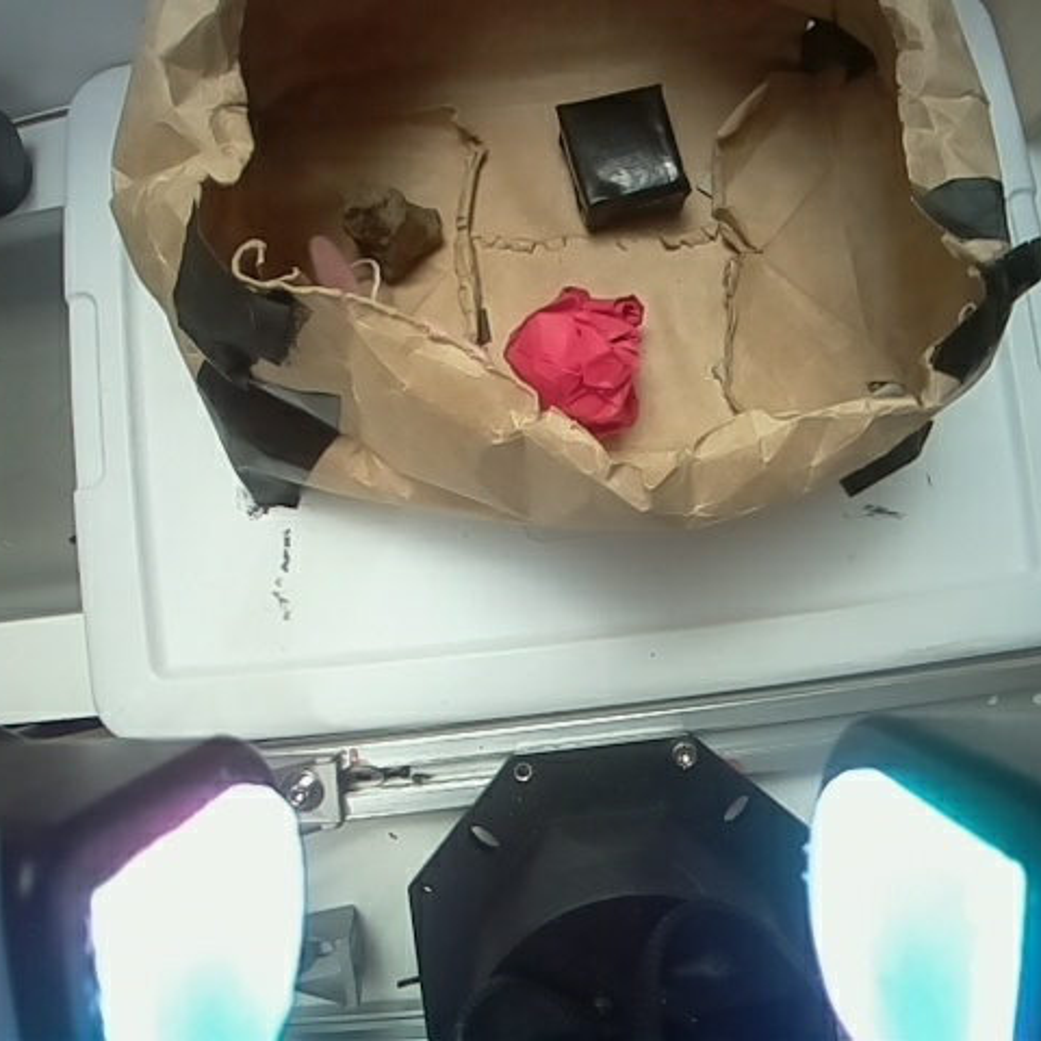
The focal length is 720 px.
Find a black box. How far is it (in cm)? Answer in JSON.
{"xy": [623, 157], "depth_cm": 26.9}
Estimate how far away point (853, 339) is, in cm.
28.0
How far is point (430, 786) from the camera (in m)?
0.273
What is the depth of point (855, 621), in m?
0.272
